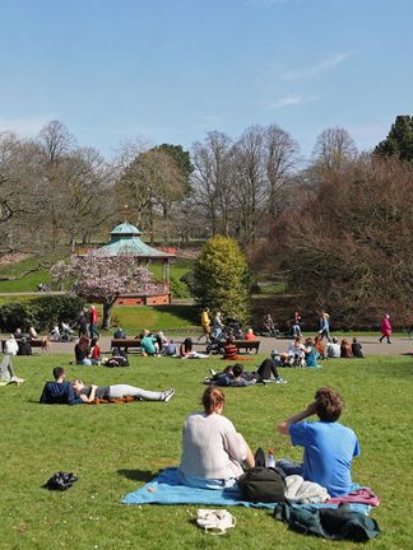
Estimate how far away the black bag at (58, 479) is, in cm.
866.4
